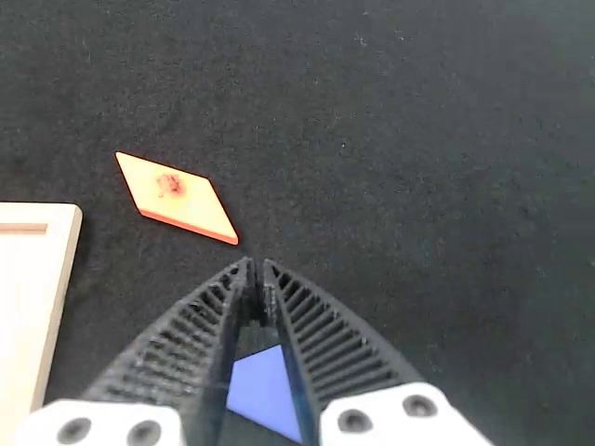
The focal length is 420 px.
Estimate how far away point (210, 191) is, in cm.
20.0
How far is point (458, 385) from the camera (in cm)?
17.5
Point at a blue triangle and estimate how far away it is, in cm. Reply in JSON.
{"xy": [262, 391], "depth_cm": 16.3}
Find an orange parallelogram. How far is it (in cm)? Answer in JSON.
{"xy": [178, 197], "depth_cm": 19.8}
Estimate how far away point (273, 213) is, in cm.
20.7
